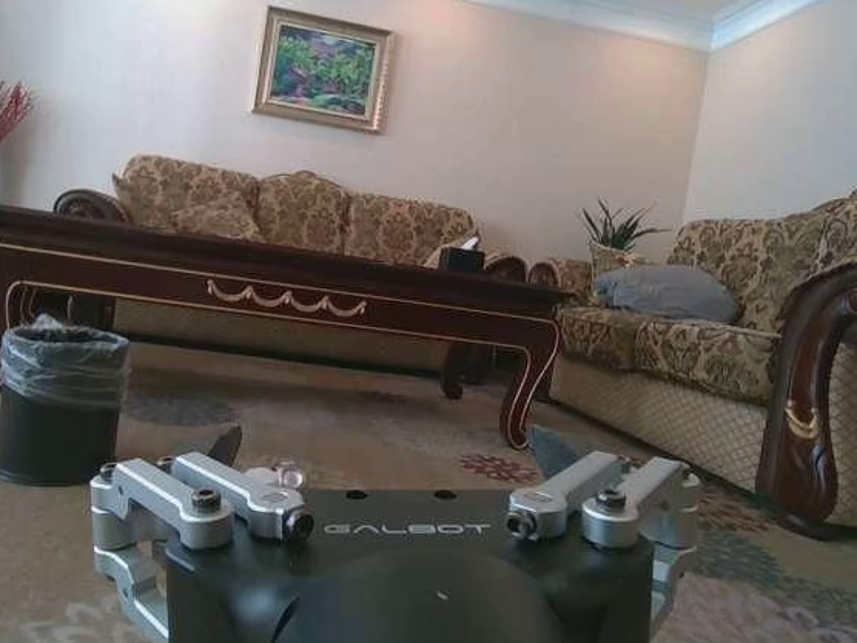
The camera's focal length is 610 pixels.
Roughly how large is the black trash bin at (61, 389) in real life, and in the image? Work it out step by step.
Actual size ≈ 32.9 cm
Edges: (53, 485), (67, 325)
Size in the image = √((67 − 53)² + (485 − 325)²) = 161 px
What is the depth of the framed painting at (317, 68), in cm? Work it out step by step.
Actual size ≈ 78.6 cm
Edges: (261, 59), (387, 81)
Size in the image = √((387 − 261)² + (81 − 59)²) = 128 px
Depth = focal length × actual size / size in the image = 610 × 78.6 / 128 = 374.6 cm
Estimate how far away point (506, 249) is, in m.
3.895
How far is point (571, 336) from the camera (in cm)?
242.5
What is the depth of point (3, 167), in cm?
351.9
